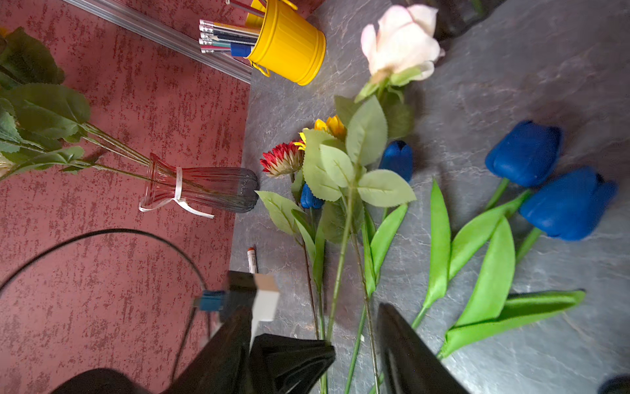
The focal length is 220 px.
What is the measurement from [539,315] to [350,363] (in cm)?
20.5

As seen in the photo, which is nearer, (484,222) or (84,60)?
(484,222)

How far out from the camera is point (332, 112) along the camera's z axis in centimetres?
35.4

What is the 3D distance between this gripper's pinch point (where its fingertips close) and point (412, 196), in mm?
148

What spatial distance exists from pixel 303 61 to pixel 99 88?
19.01 inches

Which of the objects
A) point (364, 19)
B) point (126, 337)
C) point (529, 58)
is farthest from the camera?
point (126, 337)

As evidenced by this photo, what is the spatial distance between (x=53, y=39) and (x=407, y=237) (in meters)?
0.751

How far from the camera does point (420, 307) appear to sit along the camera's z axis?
0.221 m

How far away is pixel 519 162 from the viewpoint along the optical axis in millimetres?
152

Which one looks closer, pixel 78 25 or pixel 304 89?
pixel 304 89

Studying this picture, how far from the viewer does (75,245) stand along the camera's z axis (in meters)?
0.483

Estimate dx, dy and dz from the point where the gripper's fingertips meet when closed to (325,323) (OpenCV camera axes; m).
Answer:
(0.021, 0.125, 0.223)

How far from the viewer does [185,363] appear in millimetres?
629

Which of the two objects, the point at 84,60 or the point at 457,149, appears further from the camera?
the point at 84,60

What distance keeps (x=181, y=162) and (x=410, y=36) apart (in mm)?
606

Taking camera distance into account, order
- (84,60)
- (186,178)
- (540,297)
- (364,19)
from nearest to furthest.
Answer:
(540,297) → (364,19) → (186,178) → (84,60)

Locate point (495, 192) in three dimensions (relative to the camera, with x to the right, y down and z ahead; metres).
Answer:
(0.145, 0.000, 0.173)

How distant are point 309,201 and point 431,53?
21.4 cm

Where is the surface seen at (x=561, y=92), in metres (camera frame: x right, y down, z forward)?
(0.183, -0.068, 0.161)

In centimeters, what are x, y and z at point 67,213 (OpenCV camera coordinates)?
(-52.3, 4.3, 47.3)

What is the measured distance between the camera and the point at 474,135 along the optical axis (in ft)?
0.657

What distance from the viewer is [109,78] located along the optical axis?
50.9 centimetres

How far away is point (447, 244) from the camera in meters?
0.193

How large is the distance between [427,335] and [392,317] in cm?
17.6

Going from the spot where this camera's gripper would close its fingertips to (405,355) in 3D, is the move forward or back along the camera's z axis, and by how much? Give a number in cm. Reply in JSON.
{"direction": "back", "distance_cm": 2.9}

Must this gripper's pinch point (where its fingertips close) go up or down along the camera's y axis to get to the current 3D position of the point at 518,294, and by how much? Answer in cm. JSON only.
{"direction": "down", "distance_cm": 2.1}

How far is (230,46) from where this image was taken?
14.00 inches
